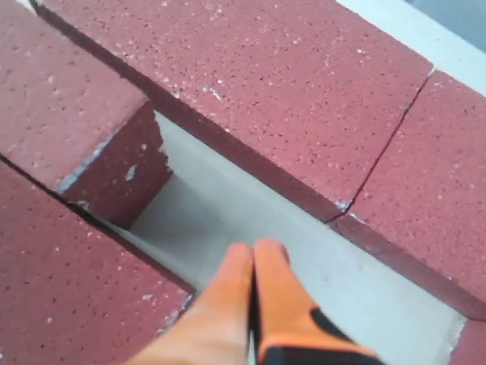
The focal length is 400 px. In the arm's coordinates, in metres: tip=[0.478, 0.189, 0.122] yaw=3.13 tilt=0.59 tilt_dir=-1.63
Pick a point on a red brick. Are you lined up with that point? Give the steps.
Red brick: at (283, 79)
Where the gripper would land: (246, 266)
Offset right in the image ≈ 0.020 m
Offset up in the image ≈ 0.110 m
Image right, in the arm's axes = (cos(yaw), sin(yaw)) = (cos(3.13), sin(3.13)) = (-1.000, 0.012)
Image up, in the arm's axes = (-sin(yaw), cos(yaw)) = (-0.012, -1.000)
Move = offset right × image right + offset up × image up = 0.020 × (-1.000, 0.012) + 0.110 × (-0.012, -1.000) = (-0.021, -0.110) m
New position = tip + move = (0.478, 0.189) + (-0.021, -0.110) = (0.457, 0.079) m
Distance to move = √((-0.021)² + (-0.110)²) = 0.112 m
Lined up (within 0.02 m)? 0.112 ≥ 0.02, so no
